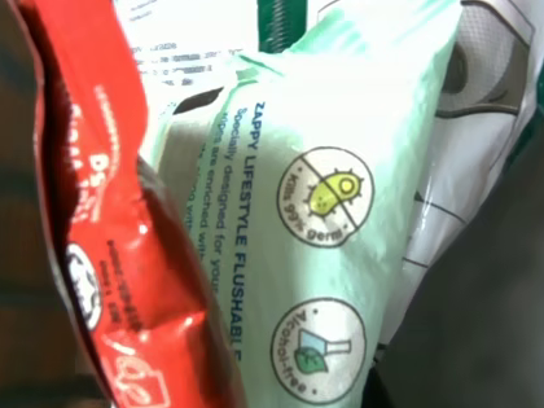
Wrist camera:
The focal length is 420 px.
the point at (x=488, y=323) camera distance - 7 inches
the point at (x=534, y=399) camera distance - 7 inches
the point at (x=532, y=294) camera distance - 7 inches
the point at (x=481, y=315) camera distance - 7 inches
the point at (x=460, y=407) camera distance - 7 inches
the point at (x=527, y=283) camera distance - 7 inches
